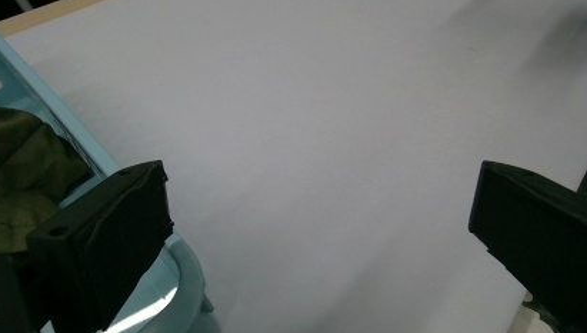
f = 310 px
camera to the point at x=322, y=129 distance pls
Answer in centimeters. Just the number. 23.5
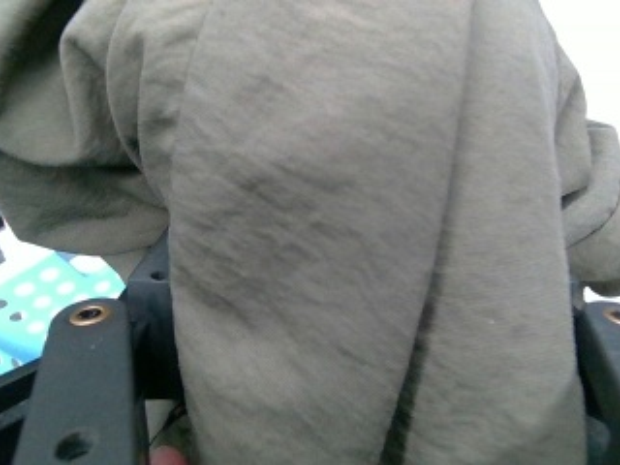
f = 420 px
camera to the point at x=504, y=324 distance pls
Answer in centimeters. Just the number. 6.2
